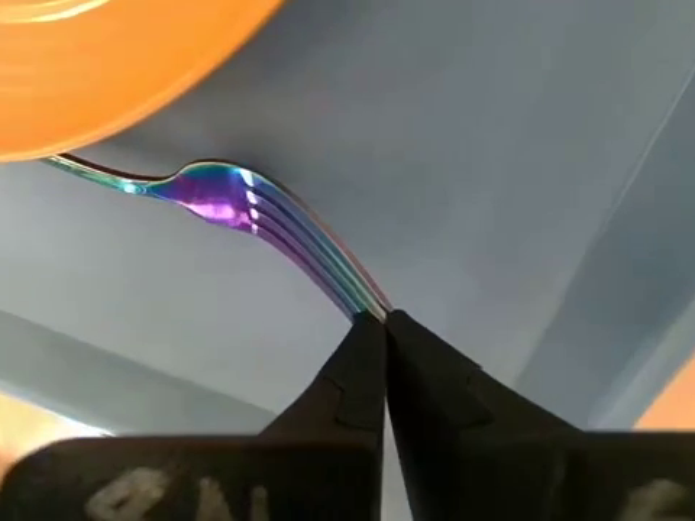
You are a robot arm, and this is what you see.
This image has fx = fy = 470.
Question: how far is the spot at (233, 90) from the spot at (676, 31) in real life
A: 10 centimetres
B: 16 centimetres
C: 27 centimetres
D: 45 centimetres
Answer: A

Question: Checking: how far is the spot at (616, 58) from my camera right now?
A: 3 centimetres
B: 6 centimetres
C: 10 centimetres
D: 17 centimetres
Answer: C

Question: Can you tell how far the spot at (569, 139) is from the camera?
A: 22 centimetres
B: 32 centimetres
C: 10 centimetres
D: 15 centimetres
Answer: C

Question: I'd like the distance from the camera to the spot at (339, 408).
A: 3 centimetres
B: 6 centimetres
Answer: B

